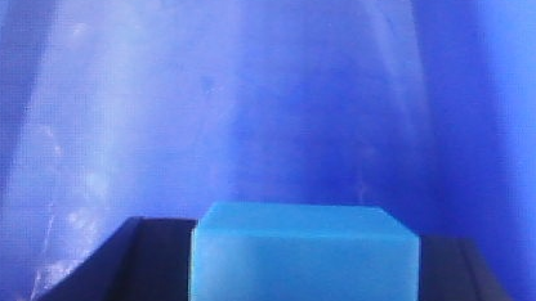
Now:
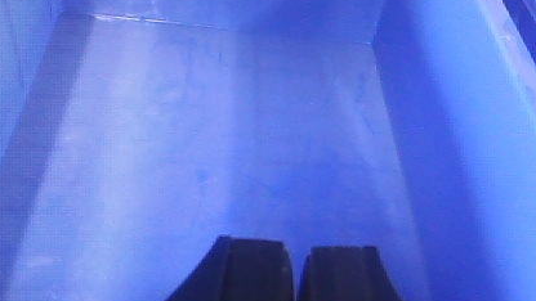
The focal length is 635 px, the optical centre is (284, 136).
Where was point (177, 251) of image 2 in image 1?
[179, 167]
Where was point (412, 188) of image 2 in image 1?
[435, 102]
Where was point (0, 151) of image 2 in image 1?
out of view
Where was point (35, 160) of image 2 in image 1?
[26, 61]
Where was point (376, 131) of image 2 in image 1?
[399, 33]
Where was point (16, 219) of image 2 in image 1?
[8, 129]
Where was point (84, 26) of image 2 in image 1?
out of view
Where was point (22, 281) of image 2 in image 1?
[16, 197]
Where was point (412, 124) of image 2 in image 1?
[440, 29]
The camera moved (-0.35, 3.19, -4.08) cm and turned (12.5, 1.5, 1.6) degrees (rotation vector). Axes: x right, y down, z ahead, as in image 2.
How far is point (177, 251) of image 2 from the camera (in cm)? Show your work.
In image 1: (179, 167)
Lens distortion: small
Without the rotation = (179, 167) rotated by (-12.5, -1.5, -1.6) degrees = (161, 313)
Parallax in y = 313 − 251 = 62 px
Pixels from centre = 313 − 136 = 177 px
Depth = (focal length × move down − pixels from centre × move ahead) / parallax = (635 × 3.19 − 177 × (-4.08)) / 62 = (2025.65 − (-722.16)) / 62 = 2747.81 / 62 = 44.3 cm
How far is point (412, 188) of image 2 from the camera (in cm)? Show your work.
In image 1: (435, 102)
Lens distortion: small
Without the rotation = (435, 102) rotated by (-12.5, -1.5, -1.6) degrees = (420, 237)
Parallax in y = 237 − 188 = 49 px
Pixels from centre = 237 − 136 = 101 px
Depth = (focal length × move down − pixels from centre × move ahead) / parallax = (635 × 3.19 − 101 × (-4.08)) / 49 = (2025.65 − (-412.08)) / 49 = 2437.73 / 49 = 49.7 cm
